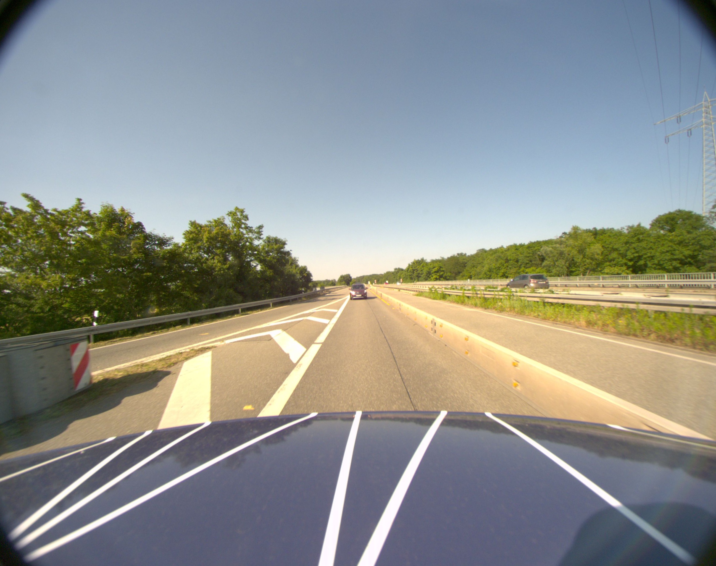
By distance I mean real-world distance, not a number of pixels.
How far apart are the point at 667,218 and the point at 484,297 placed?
240 ft

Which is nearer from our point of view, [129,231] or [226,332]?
[226,332]

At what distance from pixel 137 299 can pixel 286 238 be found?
17.0 meters

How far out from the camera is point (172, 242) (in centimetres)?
1781

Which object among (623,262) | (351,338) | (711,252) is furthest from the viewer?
(623,262)

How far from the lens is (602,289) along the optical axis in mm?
22244

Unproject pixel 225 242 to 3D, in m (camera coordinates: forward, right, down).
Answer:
(21.37, -11.38, -3.69)

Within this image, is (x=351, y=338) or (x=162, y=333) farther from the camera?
(x=162, y=333)

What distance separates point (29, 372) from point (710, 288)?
97.3ft

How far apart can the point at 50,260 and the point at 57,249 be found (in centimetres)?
288

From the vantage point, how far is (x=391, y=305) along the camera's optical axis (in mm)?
16159

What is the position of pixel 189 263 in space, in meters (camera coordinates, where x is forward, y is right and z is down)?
(19.11, -12.90, -1.66)

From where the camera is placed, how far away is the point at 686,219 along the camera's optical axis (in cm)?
5138

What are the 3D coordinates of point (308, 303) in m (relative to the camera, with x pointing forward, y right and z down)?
(23.38, -4.71, 1.68)

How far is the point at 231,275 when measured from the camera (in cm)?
2011

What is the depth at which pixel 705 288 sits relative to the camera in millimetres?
15684

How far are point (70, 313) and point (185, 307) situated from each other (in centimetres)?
511

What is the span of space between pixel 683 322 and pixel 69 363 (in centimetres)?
1212

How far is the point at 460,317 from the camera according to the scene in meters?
11.6

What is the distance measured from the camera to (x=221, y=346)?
7387 millimetres

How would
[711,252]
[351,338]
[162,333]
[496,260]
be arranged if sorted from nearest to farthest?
1. [351,338]
2. [162,333]
3. [711,252]
4. [496,260]

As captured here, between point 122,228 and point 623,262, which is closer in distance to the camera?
point 122,228

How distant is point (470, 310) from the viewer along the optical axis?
46.1ft
